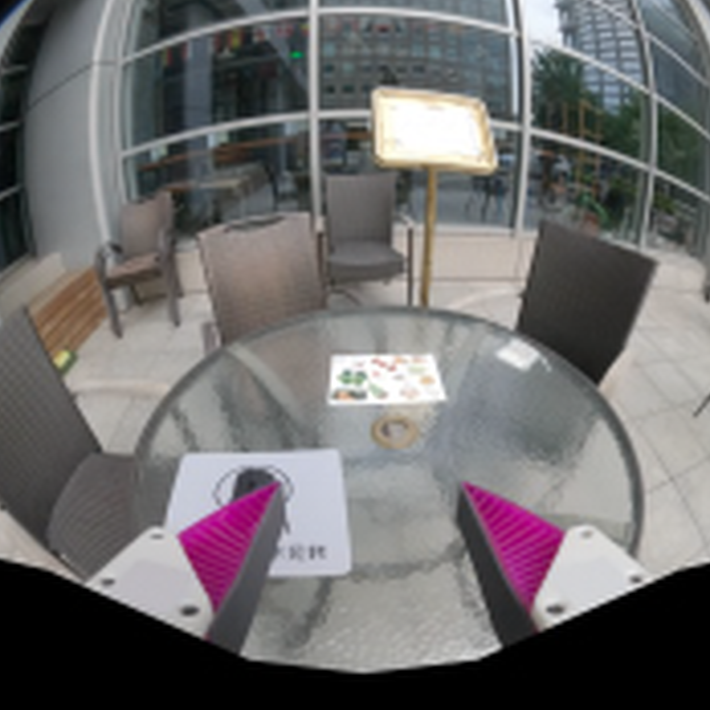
how much deeper in the frame is the spot at [459, 222] than the spot at [556, 552] Close to 293 centimetres.
How far back from the lens is the spot at [250, 112]? That's 238 centimetres.
Distance of the spot at [397, 75] from the lens? Its depth is about 219 centimetres.
